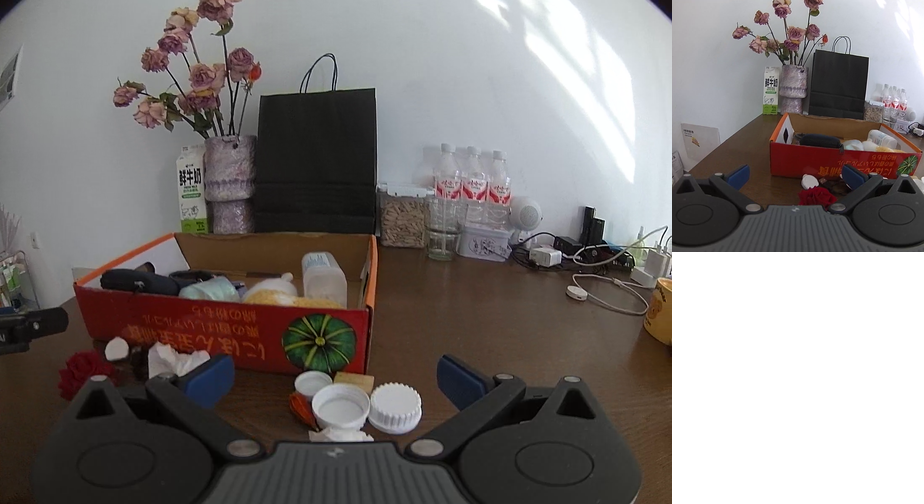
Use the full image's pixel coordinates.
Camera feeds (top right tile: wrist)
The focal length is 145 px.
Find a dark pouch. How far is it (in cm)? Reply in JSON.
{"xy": [819, 140], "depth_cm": 23.3}
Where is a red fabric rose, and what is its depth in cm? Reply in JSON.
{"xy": [817, 197], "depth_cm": 17.6}
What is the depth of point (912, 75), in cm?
61.0
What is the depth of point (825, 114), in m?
0.644
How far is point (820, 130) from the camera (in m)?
0.457
